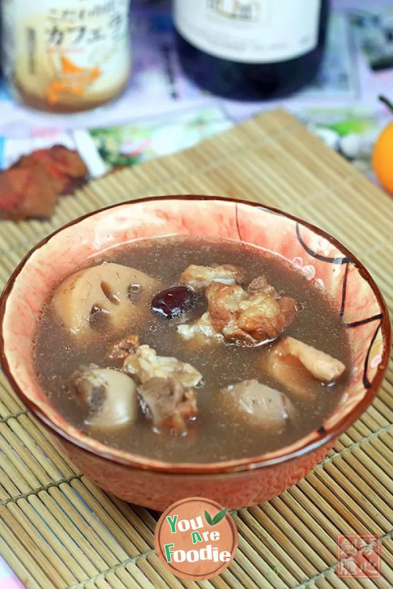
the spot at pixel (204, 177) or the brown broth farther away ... the spot at pixel (204, 177)
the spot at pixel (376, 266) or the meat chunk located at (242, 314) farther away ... the spot at pixel (376, 266)
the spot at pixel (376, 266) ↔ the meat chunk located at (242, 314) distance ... 126 mm
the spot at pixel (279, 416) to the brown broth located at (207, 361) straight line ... 39 mm
